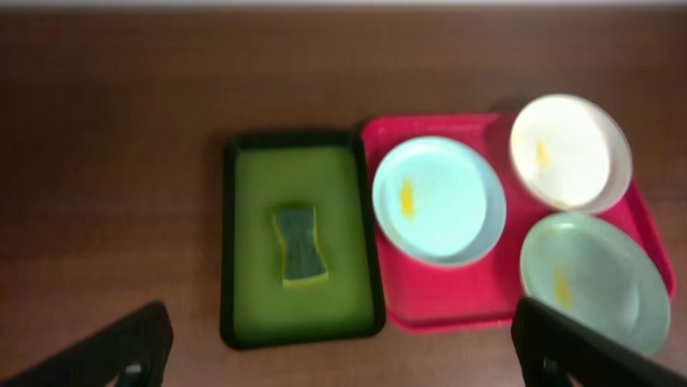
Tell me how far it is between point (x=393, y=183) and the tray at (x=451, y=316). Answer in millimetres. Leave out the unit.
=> 197
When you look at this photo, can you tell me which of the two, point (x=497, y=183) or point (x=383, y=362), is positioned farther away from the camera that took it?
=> point (x=497, y=183)
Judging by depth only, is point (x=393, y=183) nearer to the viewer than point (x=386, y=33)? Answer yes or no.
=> yes
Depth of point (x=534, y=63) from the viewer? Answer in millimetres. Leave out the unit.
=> 646
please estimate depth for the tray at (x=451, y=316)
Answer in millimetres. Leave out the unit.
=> 445
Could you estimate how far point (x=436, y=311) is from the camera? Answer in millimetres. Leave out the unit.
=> 447
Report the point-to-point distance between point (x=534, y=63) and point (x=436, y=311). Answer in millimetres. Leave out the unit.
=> 500
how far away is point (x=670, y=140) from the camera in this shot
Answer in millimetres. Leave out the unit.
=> 598
